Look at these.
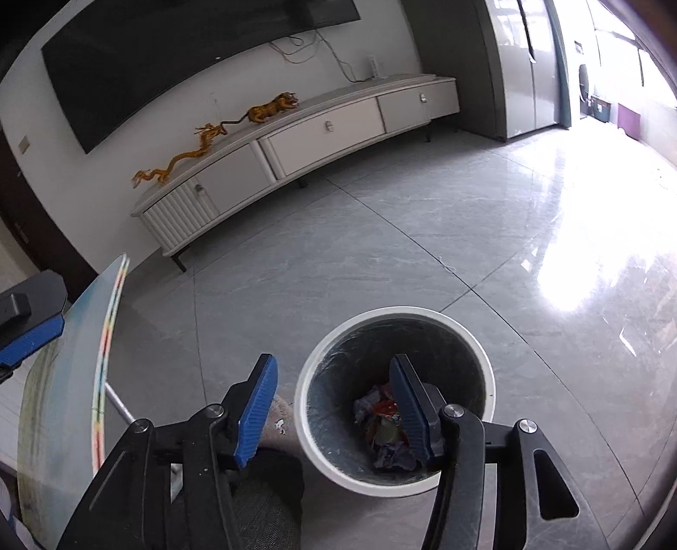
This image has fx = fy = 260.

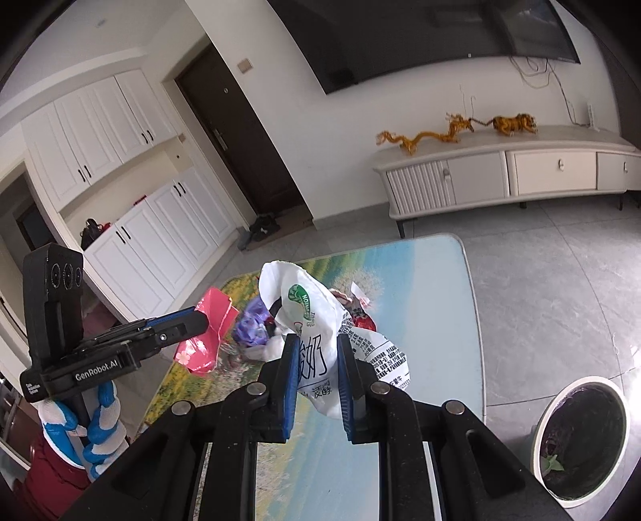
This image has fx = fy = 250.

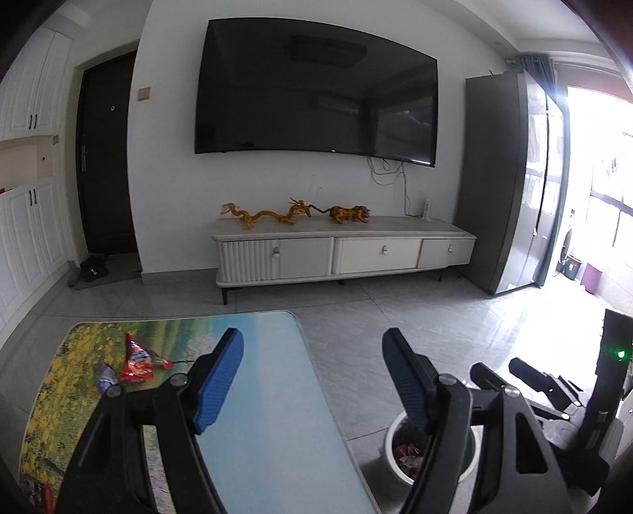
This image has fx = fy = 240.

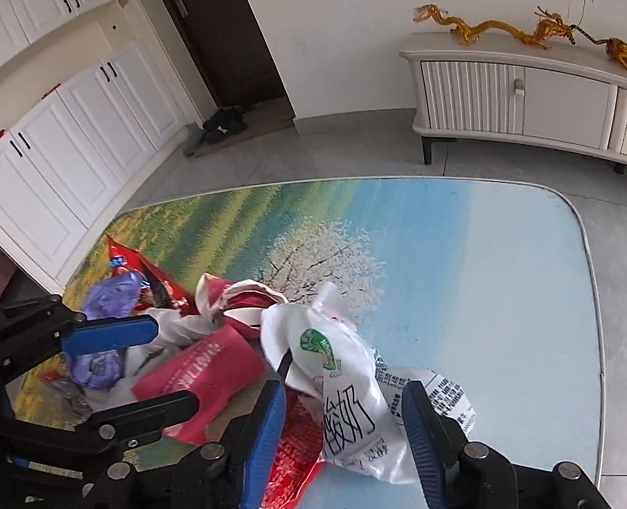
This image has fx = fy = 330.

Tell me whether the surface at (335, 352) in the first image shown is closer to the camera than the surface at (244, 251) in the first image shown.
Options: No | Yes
Yes
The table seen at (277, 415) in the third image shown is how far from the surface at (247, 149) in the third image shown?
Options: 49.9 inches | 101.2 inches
49.9 inches
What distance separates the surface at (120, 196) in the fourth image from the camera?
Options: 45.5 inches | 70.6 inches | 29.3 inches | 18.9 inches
70.6 inches
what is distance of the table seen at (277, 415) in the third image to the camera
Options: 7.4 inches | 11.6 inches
11.6 inches
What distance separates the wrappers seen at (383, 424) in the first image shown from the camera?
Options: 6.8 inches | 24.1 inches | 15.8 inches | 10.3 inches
15.8 inches
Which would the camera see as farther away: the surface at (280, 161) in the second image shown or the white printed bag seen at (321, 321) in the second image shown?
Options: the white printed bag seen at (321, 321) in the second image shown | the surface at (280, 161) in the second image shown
the surface at (280, 161) in the second image shown
